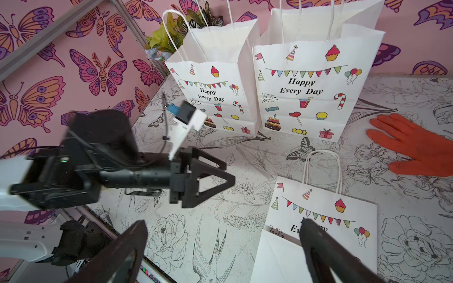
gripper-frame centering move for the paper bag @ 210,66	left by 1.2 in / up by 2.5 in
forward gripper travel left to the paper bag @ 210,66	12.6 in
